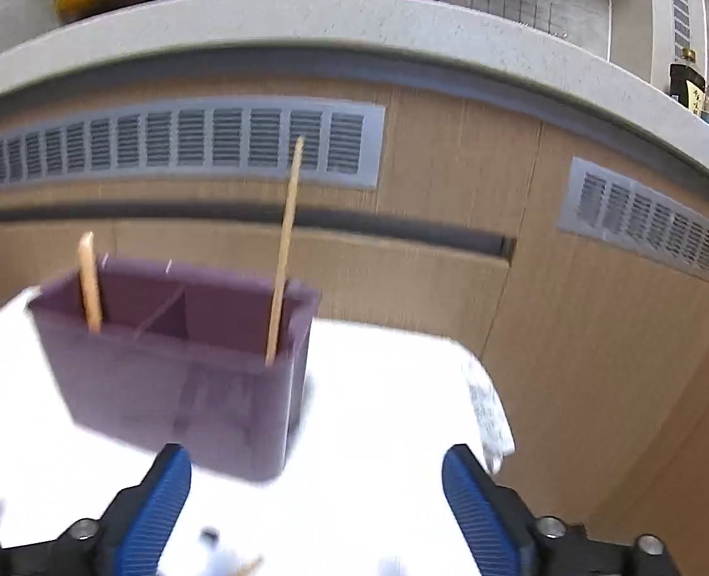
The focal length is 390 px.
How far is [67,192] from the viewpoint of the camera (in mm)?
358

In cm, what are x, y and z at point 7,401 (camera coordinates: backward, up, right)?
(-22.7, -8.7, -29.9)

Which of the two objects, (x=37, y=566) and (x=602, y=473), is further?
(x=602, y=473)

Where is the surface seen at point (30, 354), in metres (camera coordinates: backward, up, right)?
(-0.285, -0.054, -0.322)

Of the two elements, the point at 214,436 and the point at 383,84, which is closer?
the point at 214,436

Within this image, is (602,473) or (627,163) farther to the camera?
(602,473)

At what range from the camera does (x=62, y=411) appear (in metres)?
0.24

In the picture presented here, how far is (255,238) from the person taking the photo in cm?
38.7

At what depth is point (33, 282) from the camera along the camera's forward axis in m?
0.41

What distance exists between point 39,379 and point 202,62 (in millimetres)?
333

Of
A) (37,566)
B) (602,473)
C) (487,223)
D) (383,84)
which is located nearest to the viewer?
(37,566)

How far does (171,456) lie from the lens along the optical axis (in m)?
0.09

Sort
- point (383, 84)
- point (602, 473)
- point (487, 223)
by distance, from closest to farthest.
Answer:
point (383, 84) → point (487, 223) → point (602, 473)

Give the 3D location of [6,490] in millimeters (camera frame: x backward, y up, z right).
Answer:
(-157, -130, -237)

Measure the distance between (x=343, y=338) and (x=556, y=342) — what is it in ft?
0.85

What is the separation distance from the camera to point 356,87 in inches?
12.66

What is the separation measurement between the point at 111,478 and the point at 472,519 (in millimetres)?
233

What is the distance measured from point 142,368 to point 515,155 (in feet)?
1.17

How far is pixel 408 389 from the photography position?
330 mm

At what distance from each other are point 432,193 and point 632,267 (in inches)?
10.33

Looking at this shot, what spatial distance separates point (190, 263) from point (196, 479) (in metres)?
0.25

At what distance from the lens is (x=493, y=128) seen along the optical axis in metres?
0.33

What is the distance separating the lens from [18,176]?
34.2cm
